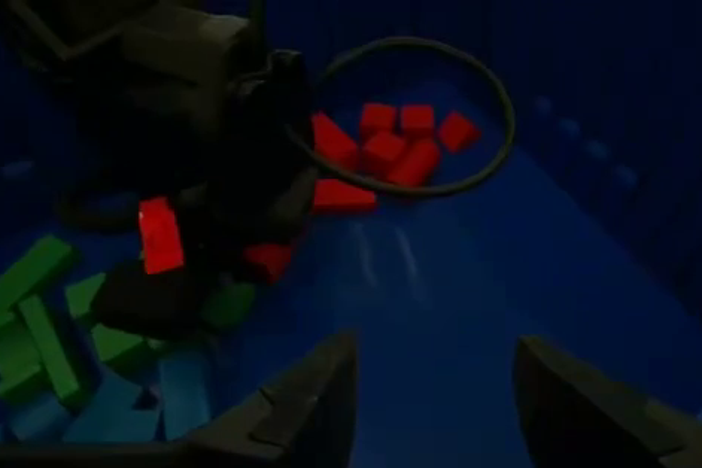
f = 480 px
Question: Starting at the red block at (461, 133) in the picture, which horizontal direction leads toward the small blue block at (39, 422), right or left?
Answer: left

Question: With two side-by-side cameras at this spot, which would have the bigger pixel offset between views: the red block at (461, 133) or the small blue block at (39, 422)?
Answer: the small blue block

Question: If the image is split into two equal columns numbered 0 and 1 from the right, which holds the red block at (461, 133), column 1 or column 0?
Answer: column 0

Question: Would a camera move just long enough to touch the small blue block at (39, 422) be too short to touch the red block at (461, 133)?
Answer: yes

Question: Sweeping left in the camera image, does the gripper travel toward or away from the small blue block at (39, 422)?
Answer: toward

